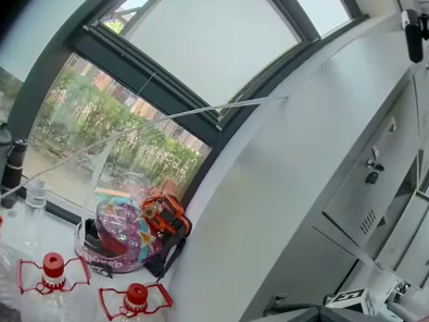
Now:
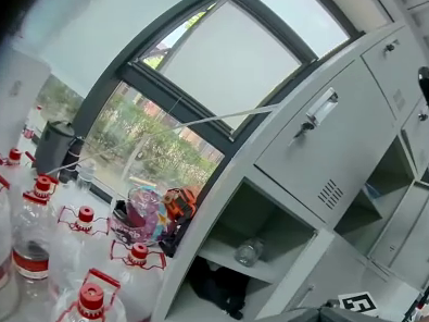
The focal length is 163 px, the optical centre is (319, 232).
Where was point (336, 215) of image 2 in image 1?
[366, 239]
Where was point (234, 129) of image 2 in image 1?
[221, 116]
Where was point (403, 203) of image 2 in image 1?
[406, 211]
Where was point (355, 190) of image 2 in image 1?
[383, 213]
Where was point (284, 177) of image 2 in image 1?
[343, 218]
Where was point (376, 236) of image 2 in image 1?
[381, 242]
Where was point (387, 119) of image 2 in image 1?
[415, 141]
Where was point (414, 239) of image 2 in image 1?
[414, 246]
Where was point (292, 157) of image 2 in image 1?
[353, 196]
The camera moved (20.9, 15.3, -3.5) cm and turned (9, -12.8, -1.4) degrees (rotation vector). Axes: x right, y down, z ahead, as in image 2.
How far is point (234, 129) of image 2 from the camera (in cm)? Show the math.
In image 1: (221, 116)
Lens distortion: too large to triangulate
Estimated depth ≈ 80.7 cm
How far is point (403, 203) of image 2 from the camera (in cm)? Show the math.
In image 1: (406, 211)
Lens distortion: too large to triangulate
Estimated depth ≈ 68.1 cm
